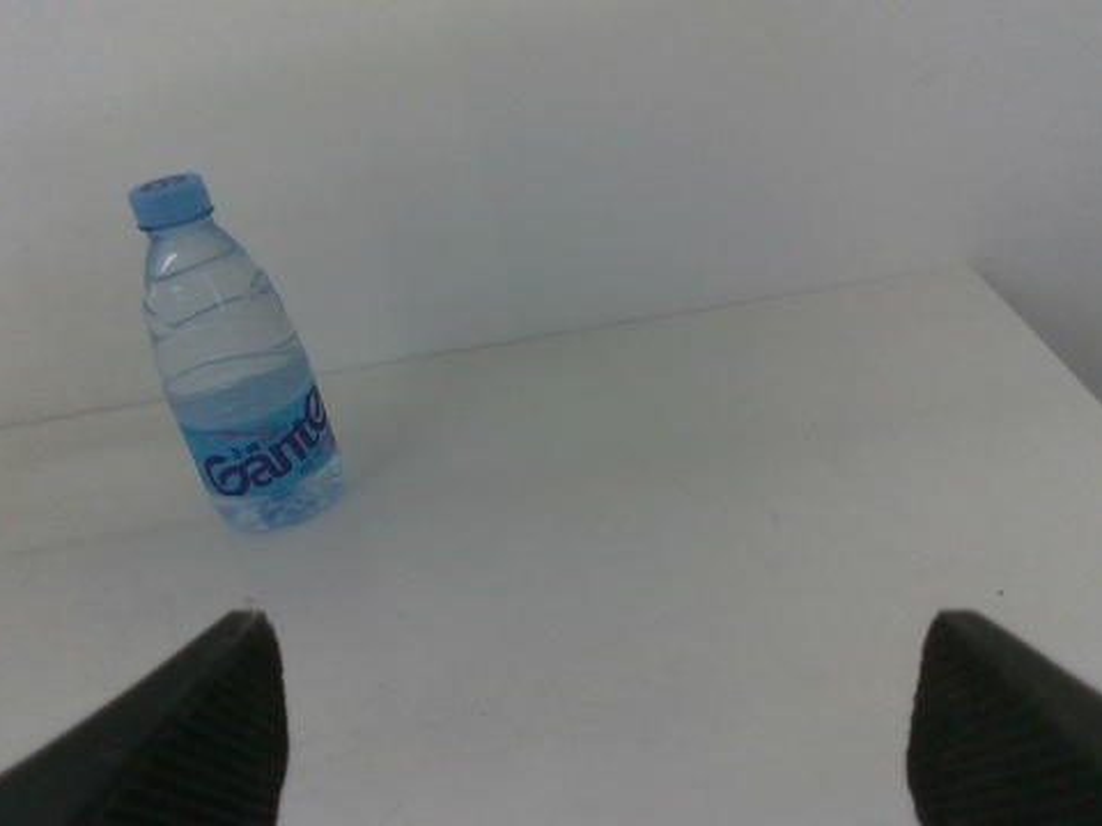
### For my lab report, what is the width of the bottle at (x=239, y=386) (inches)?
Approx. 2.4 inches

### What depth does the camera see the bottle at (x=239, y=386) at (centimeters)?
Approx. 46.9 centimeters

